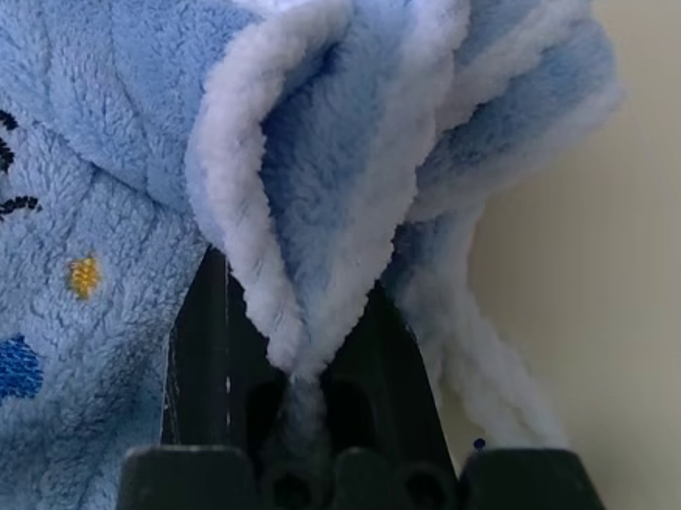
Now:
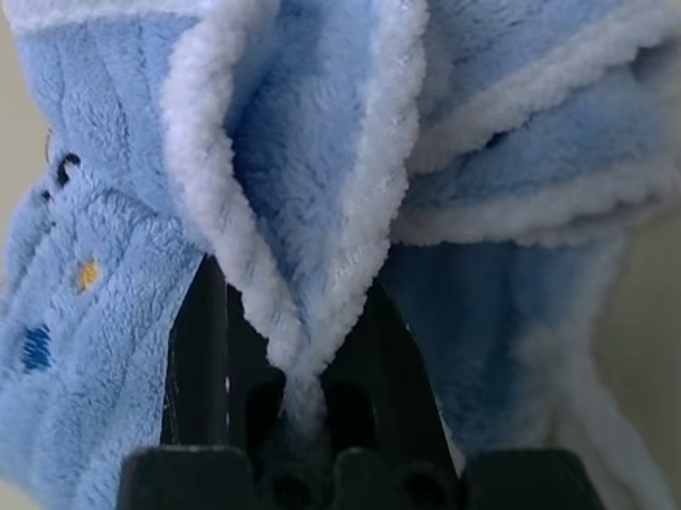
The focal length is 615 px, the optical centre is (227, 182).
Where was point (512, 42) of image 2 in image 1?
moved
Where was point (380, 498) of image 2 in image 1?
on the gripper
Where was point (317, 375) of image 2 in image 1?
moved
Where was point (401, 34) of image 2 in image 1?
moved
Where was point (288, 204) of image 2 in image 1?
moved
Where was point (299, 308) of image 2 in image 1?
moved
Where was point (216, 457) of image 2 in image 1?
on the gripper
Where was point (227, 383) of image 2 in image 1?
on the gripper
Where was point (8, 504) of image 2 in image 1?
out of view
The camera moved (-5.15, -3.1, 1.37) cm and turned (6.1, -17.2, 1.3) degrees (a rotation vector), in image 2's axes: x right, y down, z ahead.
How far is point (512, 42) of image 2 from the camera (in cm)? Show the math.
Match in image 1: it moved, so can't triangulate
Depth by eye ≈ 10.8 cm
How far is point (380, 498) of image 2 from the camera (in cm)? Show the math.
Match in image 1: it moves with the camera, so can't triangulate
Depth by eye ≈ 6.0 cm
